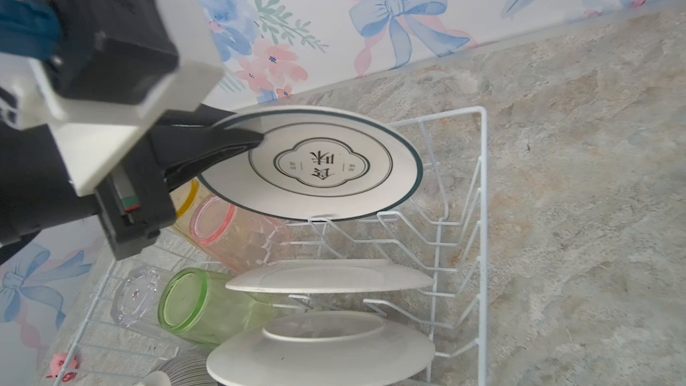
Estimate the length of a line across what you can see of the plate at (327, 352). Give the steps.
True size ≈ 16.4 cm
Opposite edges: (207, 361), (434, 345)
Size in the image = √((434 - 207)² + (361 - 345)²) = 228 px
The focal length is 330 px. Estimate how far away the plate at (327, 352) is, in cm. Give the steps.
Depth = focal length · true size / size in the image = 330 · 16.4 / 228 = 23.7 cm
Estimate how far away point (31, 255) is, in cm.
63.7
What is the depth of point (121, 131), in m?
0.130
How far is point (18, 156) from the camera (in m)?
0.143
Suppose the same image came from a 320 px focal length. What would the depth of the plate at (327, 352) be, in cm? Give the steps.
Depth = focal length · true size / size in the image = 320 · 16.4 / 228 = 23.0 cm
